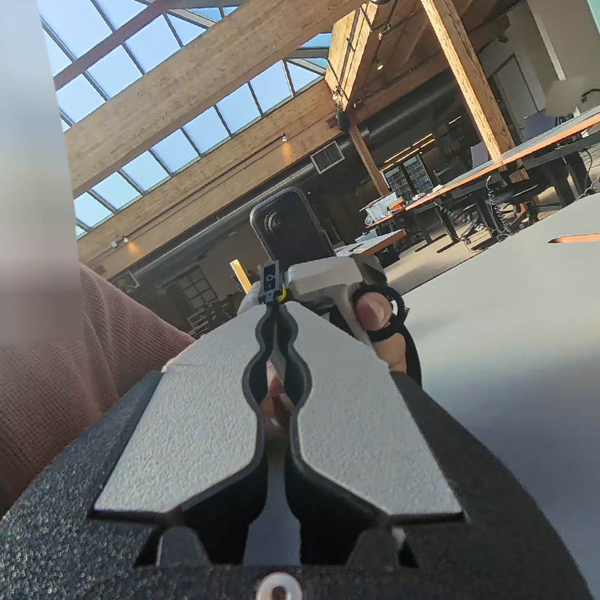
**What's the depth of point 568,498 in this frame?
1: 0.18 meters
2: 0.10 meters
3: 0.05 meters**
1

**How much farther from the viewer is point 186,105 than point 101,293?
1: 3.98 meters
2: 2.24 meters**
1

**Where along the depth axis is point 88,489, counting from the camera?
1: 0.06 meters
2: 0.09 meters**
1

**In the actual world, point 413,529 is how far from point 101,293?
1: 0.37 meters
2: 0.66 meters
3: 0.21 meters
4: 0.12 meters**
1

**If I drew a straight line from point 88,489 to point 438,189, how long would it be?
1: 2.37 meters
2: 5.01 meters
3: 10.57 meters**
2

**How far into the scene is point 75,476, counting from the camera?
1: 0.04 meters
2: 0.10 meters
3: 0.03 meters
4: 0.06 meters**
4

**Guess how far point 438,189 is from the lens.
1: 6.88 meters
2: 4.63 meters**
2

